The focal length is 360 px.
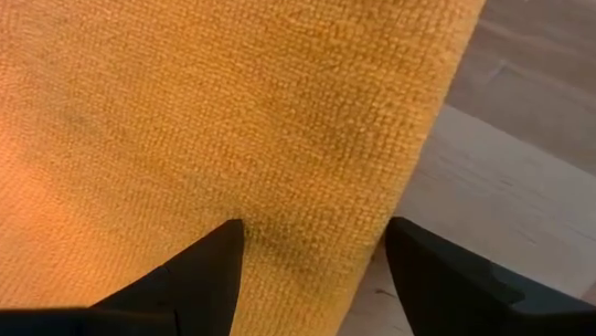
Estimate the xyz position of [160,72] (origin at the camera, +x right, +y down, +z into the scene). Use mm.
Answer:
(-42, -29, 107)

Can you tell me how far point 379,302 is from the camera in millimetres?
106

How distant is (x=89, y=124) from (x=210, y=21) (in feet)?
0.176

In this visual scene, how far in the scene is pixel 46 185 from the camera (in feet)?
0.414

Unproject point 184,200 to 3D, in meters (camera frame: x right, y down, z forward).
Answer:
(-0.036, 0.010, 0.112)

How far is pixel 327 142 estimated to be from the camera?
98 millimetres

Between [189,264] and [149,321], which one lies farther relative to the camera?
[189,264]

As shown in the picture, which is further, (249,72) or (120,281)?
(120,281)

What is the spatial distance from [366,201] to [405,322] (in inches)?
1.56

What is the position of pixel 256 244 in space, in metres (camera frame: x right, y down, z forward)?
(-0.013, 0.023, 0.108)

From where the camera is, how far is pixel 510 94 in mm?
89

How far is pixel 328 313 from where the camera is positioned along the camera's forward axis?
108 millimetres

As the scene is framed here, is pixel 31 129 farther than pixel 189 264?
Yes

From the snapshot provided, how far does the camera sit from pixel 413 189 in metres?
0.098

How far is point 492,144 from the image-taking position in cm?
9.2

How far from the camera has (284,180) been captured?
0.337 ft

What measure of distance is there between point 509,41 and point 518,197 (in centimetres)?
3.9

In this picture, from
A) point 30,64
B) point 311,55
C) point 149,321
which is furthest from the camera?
point 30,64

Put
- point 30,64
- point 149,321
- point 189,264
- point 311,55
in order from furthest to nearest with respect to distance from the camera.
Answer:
point 30,64, point 311,55, point 189,264, point 149,321

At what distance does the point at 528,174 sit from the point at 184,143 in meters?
0.095

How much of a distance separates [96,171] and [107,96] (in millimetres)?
26

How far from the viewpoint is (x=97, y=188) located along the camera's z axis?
120 millimetres
